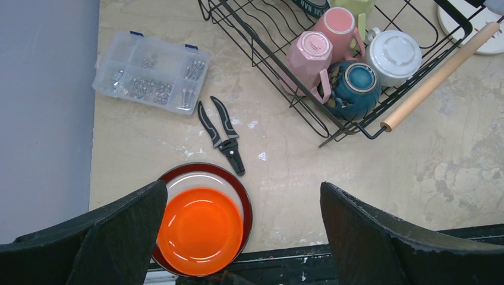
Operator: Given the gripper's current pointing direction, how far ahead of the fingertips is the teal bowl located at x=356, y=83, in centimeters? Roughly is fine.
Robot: Something like 31 cm.
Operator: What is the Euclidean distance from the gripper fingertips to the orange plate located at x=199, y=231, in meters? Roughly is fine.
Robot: I'd put it at 0.36 m.
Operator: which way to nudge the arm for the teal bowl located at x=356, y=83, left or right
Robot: Easy: right.
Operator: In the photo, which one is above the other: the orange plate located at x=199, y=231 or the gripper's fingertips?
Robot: The gripper's fingertips appear above the orange plate located at x=199, y=231 in the photo.
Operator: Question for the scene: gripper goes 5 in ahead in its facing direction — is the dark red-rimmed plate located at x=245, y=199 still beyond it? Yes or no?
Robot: yes
